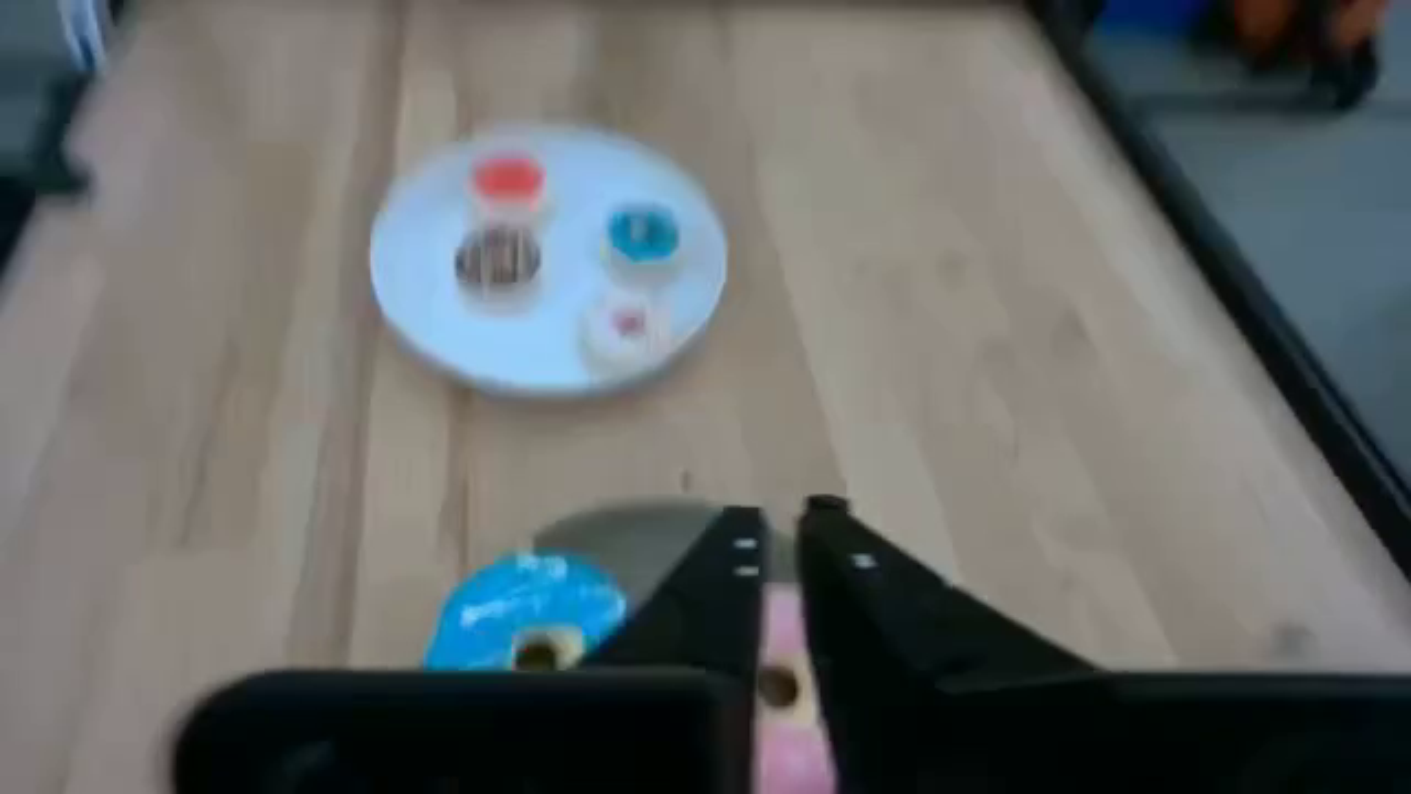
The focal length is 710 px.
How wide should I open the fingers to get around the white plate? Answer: It measures about 7.5 inches.
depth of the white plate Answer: Maybe 14.0 inches.
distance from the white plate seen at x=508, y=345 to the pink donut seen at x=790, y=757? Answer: Around 9.0 inches, point to point.
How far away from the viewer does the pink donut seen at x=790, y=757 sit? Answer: Somewhere near 10.5 inches.
